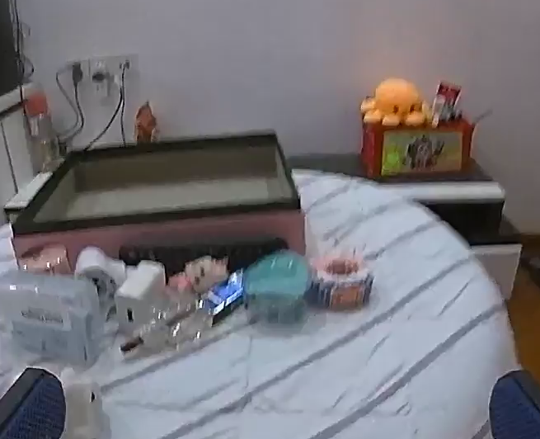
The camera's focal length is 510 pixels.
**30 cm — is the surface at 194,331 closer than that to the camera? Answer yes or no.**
No.

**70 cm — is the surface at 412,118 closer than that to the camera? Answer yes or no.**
No.

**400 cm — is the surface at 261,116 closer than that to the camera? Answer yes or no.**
Yes.

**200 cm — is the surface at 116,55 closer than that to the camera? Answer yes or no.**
Yes.

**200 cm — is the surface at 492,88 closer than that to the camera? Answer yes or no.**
Yes.

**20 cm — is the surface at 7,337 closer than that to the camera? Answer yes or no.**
No.

